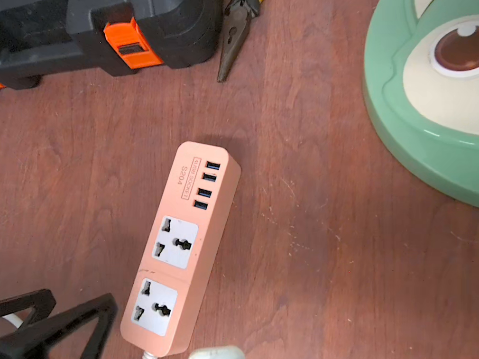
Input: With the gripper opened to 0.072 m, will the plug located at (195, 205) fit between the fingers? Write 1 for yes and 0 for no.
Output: 1
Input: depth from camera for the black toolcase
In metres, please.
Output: 0.330
